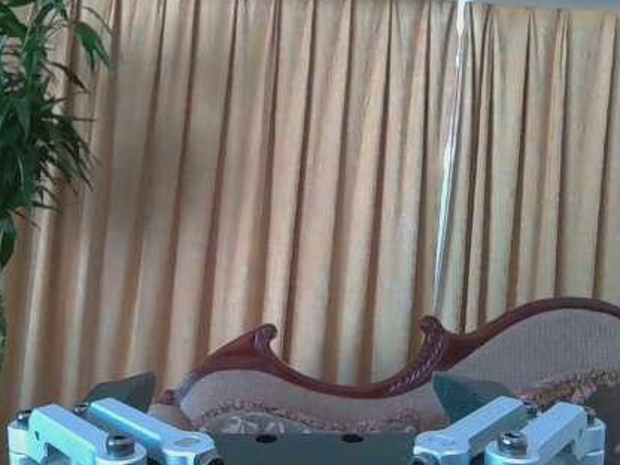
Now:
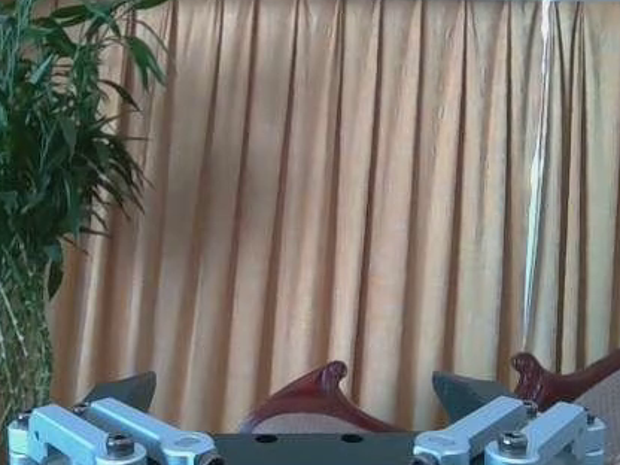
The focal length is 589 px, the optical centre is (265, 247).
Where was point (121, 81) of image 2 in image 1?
[68, 62]
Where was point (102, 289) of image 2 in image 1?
[49, 260]
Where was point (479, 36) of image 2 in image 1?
[402, 30]
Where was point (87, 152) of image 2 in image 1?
[37, 131]
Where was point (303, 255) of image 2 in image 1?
[240, 229]
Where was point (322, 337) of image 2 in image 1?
[256, 303]
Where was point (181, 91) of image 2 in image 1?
[125, 72]
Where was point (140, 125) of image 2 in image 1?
[86, 105]
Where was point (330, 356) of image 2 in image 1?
[263, 320]
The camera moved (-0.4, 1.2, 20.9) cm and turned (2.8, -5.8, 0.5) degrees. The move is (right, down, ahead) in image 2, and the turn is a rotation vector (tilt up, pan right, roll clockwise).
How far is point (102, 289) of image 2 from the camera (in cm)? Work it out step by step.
In image 1: (49, 260)
Lens distortion: small
With the camera's turn undone = (49, 260) rotated by (-2.8, 5.8, -0.5) degrees = (114, 290)
Parallax in x = 114 - 102 = 12 px
Pixels from centre = 114 - 265 = -151 px
Depth = (focal length × move right - pixels from centre × move ahead) / parallax = (589 × (-0.4) - (-151) × 20.9) / 12 = (-235.6 - (-3155.9)) / 12 = 2920.3 / 12 = 243.4 cm
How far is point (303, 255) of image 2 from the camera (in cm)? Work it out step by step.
In image 1: (240, 229)
Lens distortion: small
With the camera's turn undone = (240, 229) rotated by (-2.8, 5.8, -0.5) degrees = (300, 258)
Parallax in x = 300 - 303 = -3 px, too small to triangulate
Depth ≈ 240.0 cm
